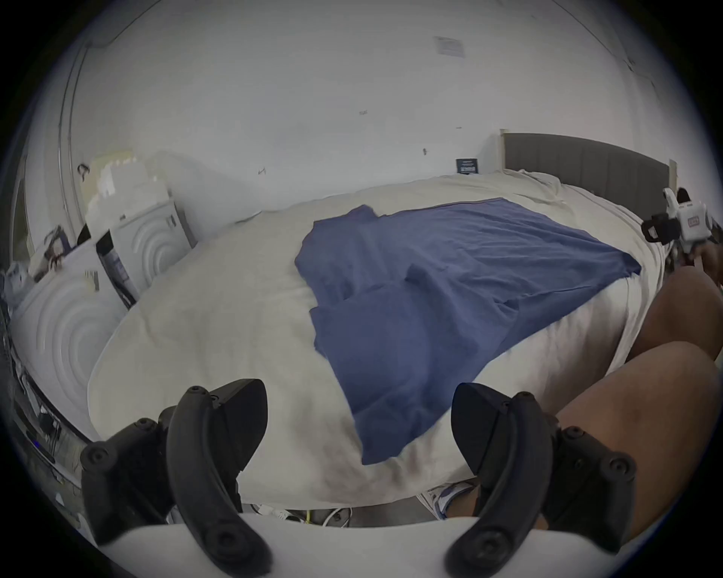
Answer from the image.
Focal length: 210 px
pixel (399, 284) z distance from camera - 27.7 centimetres.
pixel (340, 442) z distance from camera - 15.1 centimetres.
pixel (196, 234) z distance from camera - 113.9 centimetres.
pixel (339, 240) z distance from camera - 44.4 centimetres.
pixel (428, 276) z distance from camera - 25.9 centimetres.
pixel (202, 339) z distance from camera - 27.7 centimetres.
